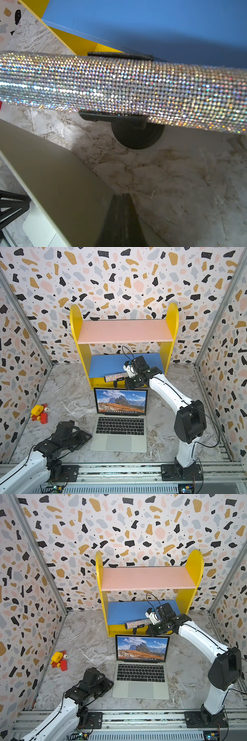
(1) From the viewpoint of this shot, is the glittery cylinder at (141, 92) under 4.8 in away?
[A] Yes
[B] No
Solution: [A]
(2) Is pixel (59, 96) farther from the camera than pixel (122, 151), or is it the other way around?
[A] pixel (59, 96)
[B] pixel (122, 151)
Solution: [B]
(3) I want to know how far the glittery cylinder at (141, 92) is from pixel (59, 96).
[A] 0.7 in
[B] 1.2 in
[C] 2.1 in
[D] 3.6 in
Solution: [C]
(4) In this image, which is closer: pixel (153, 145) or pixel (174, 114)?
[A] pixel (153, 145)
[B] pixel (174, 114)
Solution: [B]
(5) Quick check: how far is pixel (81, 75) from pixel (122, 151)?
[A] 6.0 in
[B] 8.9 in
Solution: [B]
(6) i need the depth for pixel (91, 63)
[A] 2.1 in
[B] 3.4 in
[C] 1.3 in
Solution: [B]
